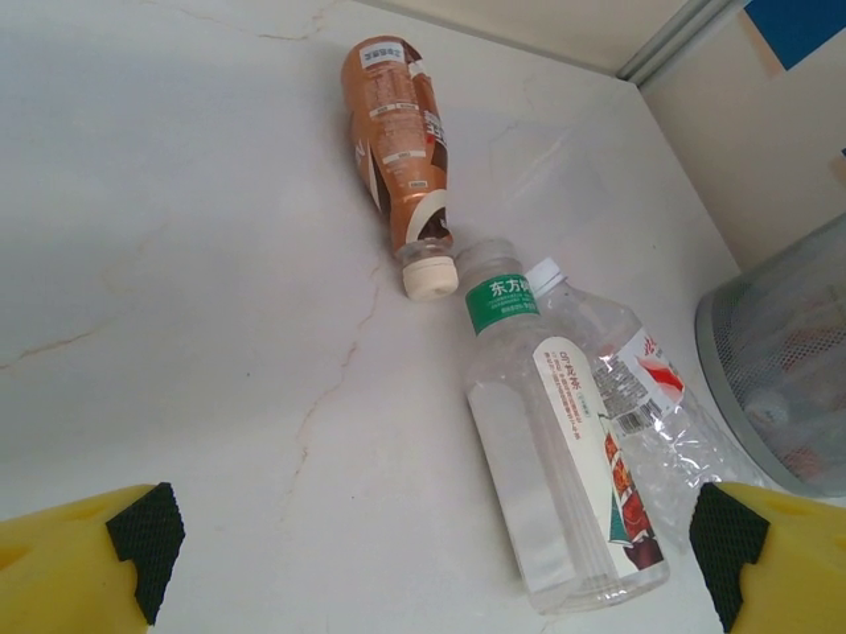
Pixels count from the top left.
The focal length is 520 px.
- A crop window is centered on the brown bottle at x=397, y=132. To re-center it on the crumpled bottle at x=641, y=383, which way should it slide, left or right?
- Right.
- Moving the center of a region of interest from the green-banded bottle at x=555, y=462 over to the brown bottle at x=397, y=132, is the horizontal move to the right or left?
- Left.
- If the crumpled bottle at x=641, y=383 gets towed away from the middle of the image, which side goes last, left or right?
- Left.
